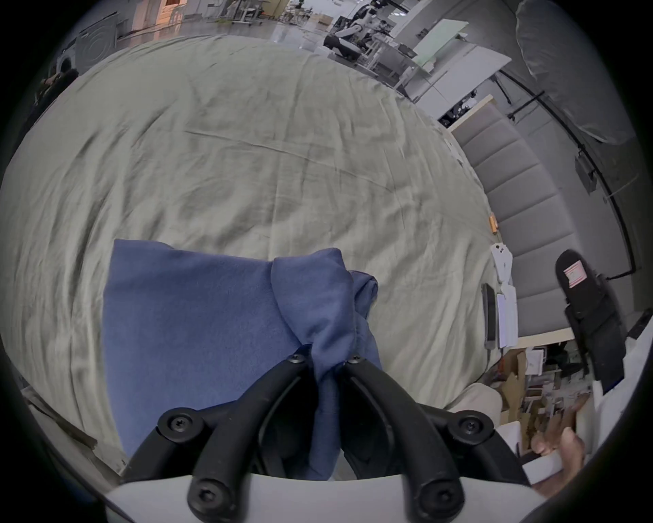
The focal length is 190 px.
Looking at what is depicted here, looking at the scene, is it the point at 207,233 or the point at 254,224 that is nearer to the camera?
the point at 207,233

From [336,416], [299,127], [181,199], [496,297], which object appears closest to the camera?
[336,416]

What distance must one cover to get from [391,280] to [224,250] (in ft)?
0.66

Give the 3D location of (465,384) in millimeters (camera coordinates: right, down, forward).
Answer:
(264, 231, 256)

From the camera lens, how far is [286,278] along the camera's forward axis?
157 mm

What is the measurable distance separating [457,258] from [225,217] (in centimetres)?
41.5

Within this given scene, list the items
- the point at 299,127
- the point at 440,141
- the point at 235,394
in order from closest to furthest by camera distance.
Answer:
1. the point at 235,394
2. the point at 299,127
3. the point at 440,141

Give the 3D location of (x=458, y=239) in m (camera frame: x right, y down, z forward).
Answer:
(0.302, -0.053, 0.377)

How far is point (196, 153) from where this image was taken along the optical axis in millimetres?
175

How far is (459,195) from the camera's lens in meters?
0.47

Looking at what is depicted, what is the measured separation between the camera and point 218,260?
0.14 m

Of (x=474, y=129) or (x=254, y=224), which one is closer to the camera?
(x=254, y=224)

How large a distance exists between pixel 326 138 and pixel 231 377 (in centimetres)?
34.2

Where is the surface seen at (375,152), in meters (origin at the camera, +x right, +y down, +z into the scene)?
(0.096, -0.215, 0.331)

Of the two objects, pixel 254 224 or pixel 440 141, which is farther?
pixel 440 141

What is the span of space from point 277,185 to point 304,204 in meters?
0.04

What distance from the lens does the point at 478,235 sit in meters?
0.46

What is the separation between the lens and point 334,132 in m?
0.29

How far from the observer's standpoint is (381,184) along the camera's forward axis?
0.30 m

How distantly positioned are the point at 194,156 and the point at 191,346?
20.6cm

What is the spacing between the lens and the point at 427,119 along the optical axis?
0.69 meters

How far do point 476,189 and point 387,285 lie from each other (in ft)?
2.42

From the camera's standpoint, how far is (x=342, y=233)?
0.23 metres
